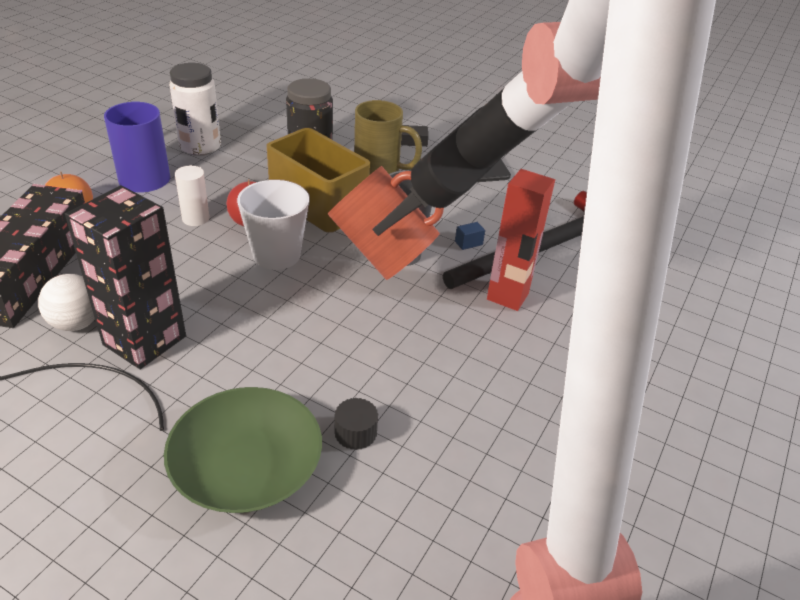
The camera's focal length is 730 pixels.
Between the jar at (310,106) and the bowl at (242,449), which is nearer the lens?
the bowl
Could you tell me how far apart the jar at (310,106) and the box at (519,238) really are?
around 43.3 centimeters
Work out how far the bowl at (242,449) is from the bin at (320,162).
around 51.6 centimeters
The bin at (320,162) is how far from the camera?
around 111.4 centimeters
How do the box at (519,238) and pixel (665,179) compare, which is closer to the camera?
pixel (665,179)
How far is pixel (167,82) from pixel (423,543)?
around 104.2 centimeters
How far apart, point to point, are pixel (641,391) and pixel (235,569)?
around 40.7 centimeters
